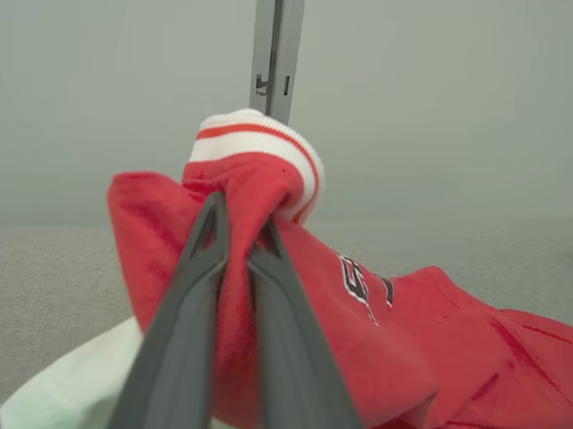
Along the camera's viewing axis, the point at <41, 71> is 0.534 metres out.
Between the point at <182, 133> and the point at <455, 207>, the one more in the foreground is the point at <182, 133>.
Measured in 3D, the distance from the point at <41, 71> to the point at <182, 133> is 0.262 metres.
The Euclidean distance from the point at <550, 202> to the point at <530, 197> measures 0.067 metres.
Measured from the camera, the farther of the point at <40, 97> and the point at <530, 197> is the point at <530, 197>.
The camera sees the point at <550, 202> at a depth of 0.987 metres.
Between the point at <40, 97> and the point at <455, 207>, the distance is 0.906 metres.
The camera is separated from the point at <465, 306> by 0.370 metres.
